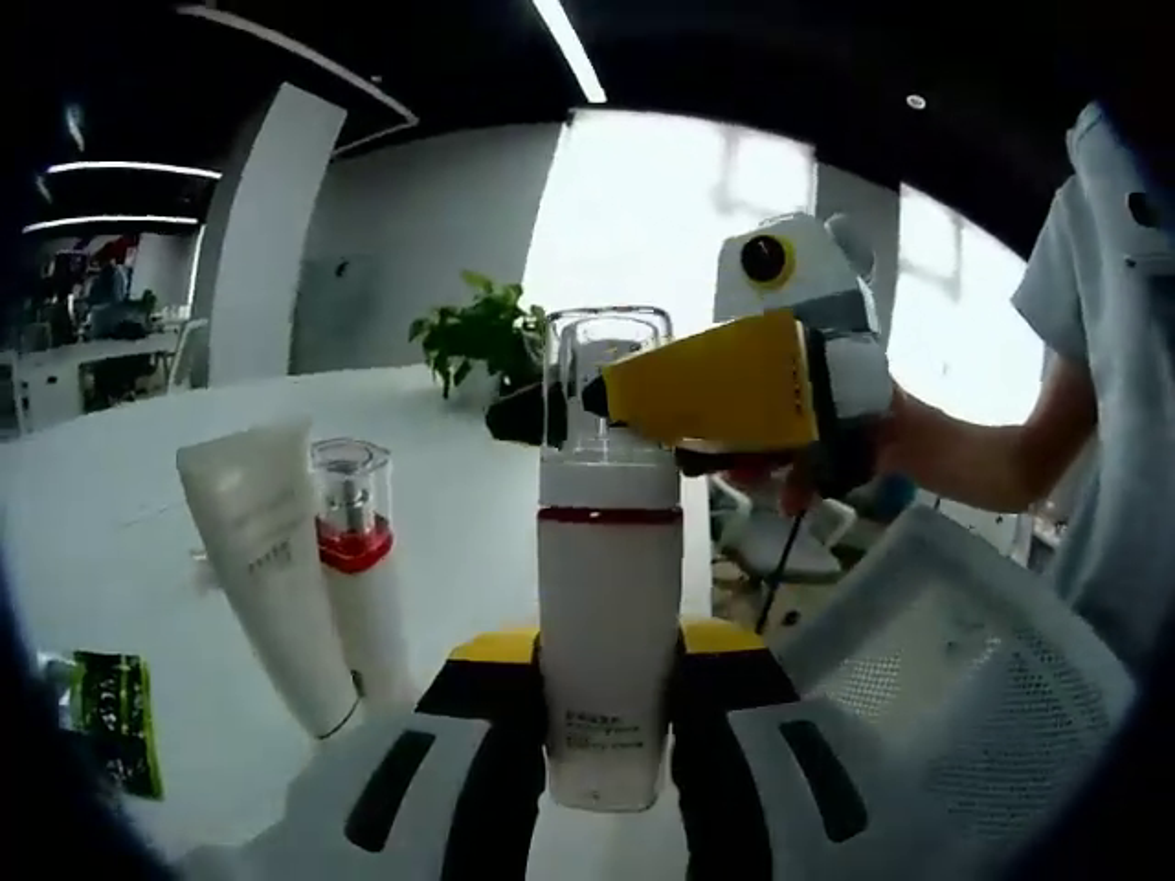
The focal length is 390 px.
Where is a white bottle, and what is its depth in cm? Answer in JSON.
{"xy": [610, 487], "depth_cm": 8.0}
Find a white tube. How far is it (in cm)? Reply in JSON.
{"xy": [267, 459], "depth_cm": 9.6}
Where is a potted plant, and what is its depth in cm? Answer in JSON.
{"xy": [491, 334], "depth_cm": 91.0}
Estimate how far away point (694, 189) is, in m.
2.06
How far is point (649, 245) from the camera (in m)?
2.20
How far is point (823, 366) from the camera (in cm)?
8.5
